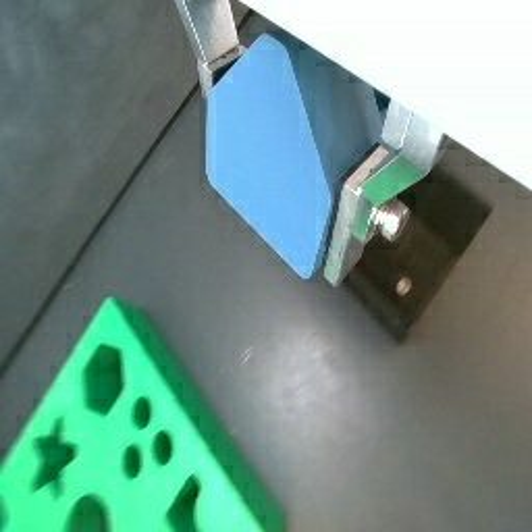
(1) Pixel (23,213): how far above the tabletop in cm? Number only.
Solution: 5.7
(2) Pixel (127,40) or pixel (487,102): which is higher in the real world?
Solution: pixel (487,102)
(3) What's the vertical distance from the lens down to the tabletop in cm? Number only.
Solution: 31.1
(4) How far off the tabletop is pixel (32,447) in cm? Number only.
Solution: 4.9
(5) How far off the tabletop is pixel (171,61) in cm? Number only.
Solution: 3.3
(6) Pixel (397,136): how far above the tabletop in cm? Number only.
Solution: 21.4
